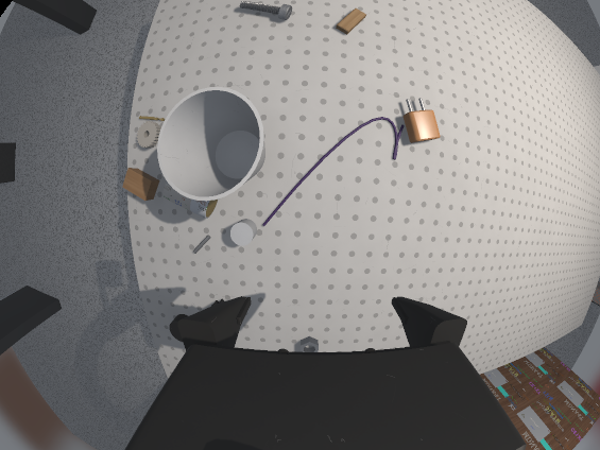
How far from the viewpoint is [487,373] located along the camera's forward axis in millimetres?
513

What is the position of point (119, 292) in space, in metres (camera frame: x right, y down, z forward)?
(-0.966, 0.344, 0.963)

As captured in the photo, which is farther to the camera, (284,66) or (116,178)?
(116,178)

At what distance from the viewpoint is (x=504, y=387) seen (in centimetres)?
42.2

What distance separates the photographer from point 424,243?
0.287 metres

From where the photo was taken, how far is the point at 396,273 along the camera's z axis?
0.295 metres

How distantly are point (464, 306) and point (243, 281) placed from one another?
35.3 cm

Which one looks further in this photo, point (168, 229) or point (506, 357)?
point (506, 357)

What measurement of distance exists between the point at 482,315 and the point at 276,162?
43.1cm

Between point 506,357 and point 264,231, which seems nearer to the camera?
point 264,231

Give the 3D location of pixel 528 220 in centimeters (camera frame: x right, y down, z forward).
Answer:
(40.7, -1.4, 28.0)

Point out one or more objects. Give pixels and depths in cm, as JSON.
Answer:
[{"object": "nut", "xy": [309, 341], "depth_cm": 30.1}, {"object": "charger", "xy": [421, 124], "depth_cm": 23.6}, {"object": "cup", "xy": [211, 143], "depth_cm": 24.6}, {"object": "battery", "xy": [189, 204], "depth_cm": 24.5}, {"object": "cylinder", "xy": [243, 231], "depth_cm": 25.8}, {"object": "block", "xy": [140, 184], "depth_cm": 25.1}]

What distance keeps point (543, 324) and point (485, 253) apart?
1.287 ft

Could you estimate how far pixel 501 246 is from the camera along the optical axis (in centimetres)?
28.9

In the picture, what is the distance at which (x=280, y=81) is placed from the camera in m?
0.249

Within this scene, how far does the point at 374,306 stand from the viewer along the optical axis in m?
0.304

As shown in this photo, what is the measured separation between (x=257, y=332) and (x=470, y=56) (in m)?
0.538

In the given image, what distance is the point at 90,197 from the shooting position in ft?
2.846
